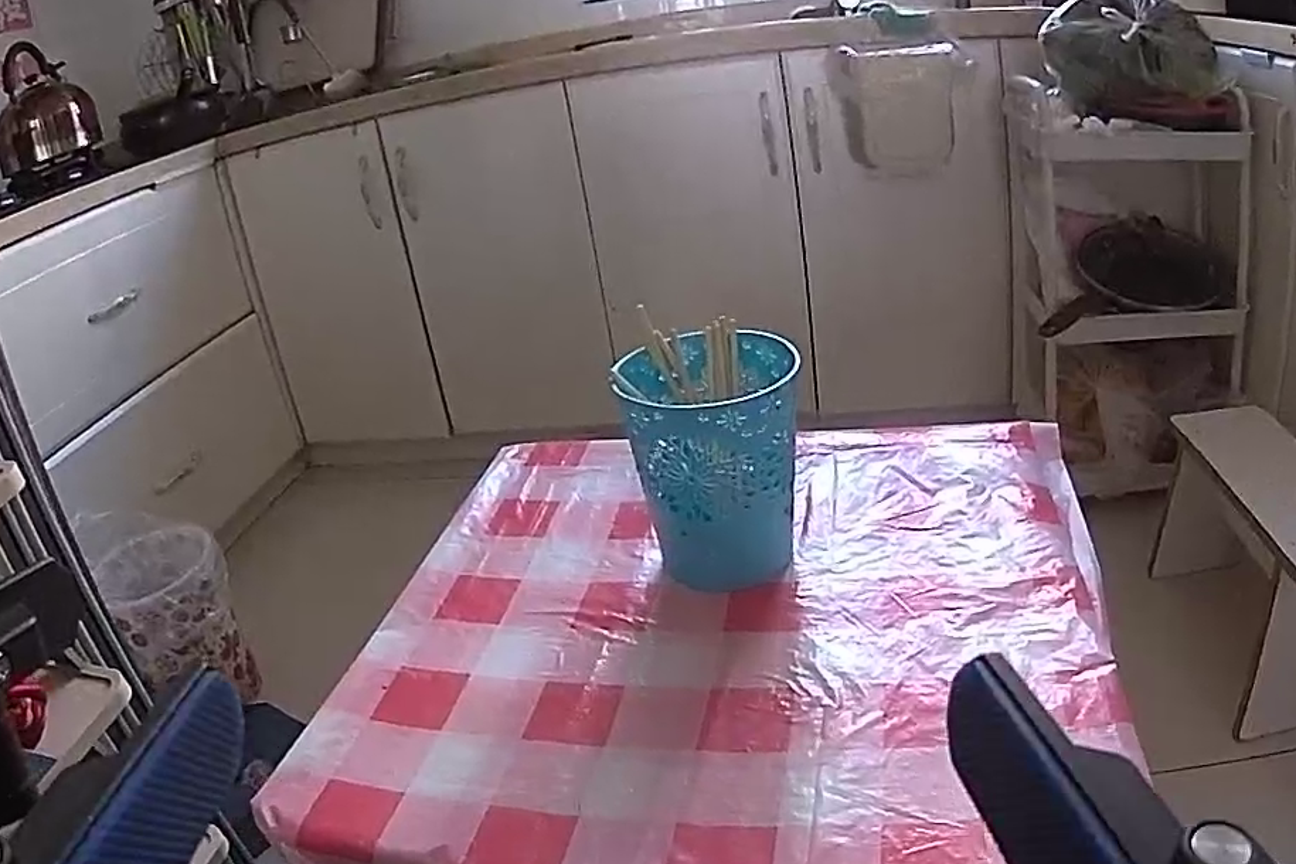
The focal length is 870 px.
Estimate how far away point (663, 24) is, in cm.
175.5
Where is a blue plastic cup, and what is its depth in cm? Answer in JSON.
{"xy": [711, 465], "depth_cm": 56.8}
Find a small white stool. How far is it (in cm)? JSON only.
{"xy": [1292, 557], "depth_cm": 70.4}
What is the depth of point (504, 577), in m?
0.685
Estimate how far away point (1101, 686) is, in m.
0.438
